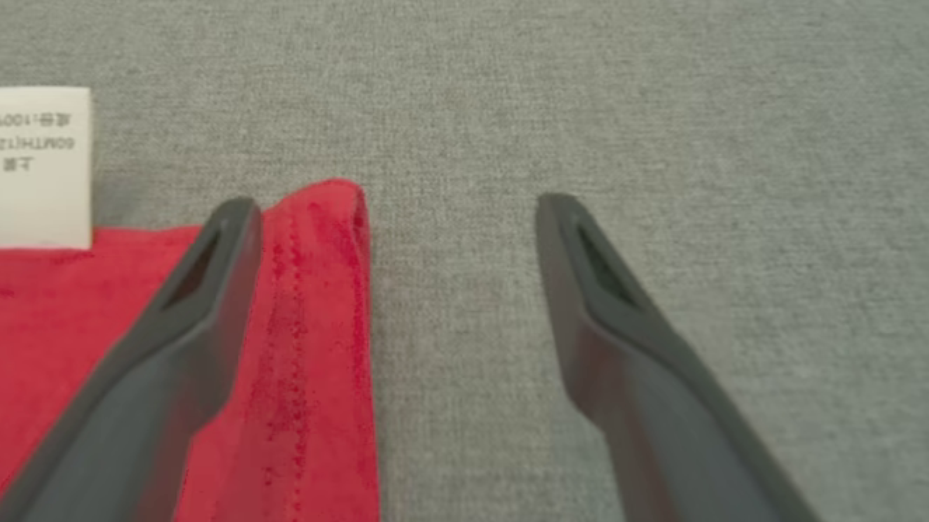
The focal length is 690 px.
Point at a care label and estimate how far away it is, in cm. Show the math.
Position in the image: (20, 160)
Edges: (21, 87), (21, 247)
Span in pixels = 247 − 87 = 160 px
Actual span ≈ 3.2 cm
Distance = focal length × actual span ÷ span in pixels = 690 × 3.2 ÷ 160 = 13.8 cm
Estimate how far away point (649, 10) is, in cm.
20.4
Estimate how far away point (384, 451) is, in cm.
11.5
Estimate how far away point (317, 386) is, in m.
0.12
